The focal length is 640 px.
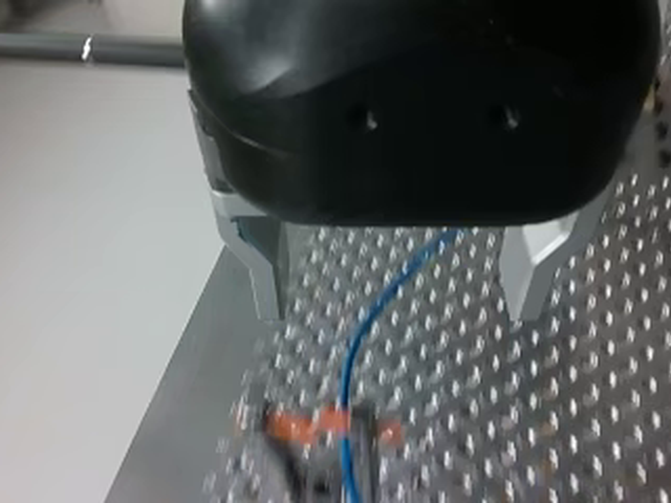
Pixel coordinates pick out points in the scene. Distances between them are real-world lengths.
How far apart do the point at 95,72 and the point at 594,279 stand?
0.514 meters

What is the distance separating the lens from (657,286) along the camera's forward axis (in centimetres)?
37.6

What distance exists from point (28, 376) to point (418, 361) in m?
0.229

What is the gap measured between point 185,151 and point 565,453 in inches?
14.53

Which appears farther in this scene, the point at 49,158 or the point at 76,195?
the point at 49,158

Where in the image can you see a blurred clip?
(328, 430)

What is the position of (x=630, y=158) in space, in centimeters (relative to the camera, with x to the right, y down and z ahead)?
(20.8, -6.6, 44.9)

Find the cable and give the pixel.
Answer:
(353, 346)

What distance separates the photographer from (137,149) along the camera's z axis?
0.535 metres

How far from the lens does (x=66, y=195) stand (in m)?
0.496

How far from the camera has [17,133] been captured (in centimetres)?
56.5

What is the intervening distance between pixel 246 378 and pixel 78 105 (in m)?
0.366

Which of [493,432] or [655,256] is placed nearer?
[493,432]

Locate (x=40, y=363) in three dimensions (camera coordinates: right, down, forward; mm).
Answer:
(-175, 67, 384)

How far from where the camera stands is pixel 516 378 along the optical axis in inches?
13.39

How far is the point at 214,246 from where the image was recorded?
1.445 ft

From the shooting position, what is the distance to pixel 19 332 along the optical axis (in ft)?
1.321

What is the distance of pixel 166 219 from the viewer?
46.6 centimetres

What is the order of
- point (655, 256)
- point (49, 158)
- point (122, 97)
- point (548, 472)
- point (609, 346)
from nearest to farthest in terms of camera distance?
point (548, 472) < point (609, 346) < point (655, 256) < point (49, 158) < point (122, 97)
